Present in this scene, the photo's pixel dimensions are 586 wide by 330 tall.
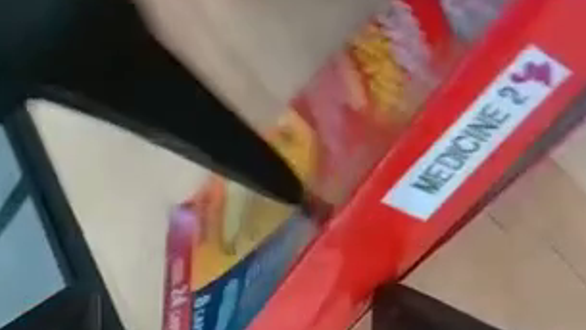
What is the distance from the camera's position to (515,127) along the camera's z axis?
9.8 cm

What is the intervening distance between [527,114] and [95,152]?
179 millimetres

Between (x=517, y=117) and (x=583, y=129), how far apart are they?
0.055 m

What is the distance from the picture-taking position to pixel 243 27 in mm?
202

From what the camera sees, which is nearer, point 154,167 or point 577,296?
point 577,296

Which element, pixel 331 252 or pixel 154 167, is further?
pixel 154 167

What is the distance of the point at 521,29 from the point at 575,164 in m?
0.064

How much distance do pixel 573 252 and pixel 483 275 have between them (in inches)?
0.76

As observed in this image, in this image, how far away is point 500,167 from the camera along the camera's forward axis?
0.102 meters

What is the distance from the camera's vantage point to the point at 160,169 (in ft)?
0.706

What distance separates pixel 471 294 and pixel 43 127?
18.9 centimetres

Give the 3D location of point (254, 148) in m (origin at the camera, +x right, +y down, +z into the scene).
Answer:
(-0.008, -0.003, 0.123)

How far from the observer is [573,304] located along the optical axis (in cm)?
14.1

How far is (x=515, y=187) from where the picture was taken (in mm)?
151

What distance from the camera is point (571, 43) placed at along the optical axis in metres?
0.092

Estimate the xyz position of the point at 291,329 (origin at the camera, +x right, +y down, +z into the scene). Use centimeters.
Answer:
(-0.1, 3.0, 11.2)

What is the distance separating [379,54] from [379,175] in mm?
30

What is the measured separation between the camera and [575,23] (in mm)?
91

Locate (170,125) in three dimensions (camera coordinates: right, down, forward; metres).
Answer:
(-0.024, -0.008, 0.119)

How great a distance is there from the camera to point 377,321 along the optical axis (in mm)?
109
